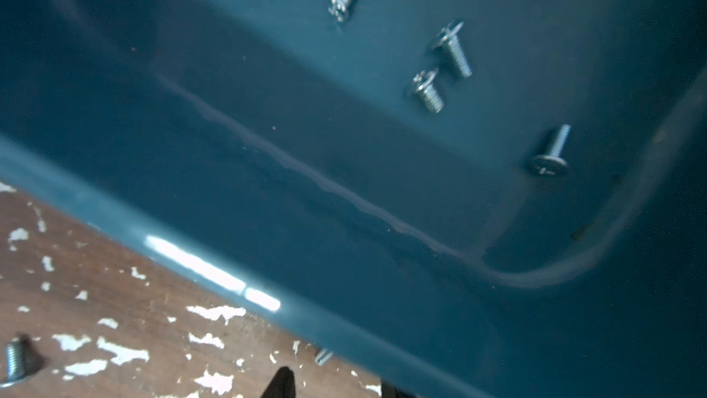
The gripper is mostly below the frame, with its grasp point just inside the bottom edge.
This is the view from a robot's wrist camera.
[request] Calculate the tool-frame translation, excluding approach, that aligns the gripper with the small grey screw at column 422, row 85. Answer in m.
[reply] Right: 0.029 meters, up: 0.089 meters.
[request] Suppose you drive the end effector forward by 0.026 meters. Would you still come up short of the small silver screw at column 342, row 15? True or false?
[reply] True.
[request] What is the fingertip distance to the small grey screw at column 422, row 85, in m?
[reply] 0.102 meters.
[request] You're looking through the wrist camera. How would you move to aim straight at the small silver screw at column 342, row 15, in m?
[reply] Right: 0.001 meters, up: 0.108 meters.
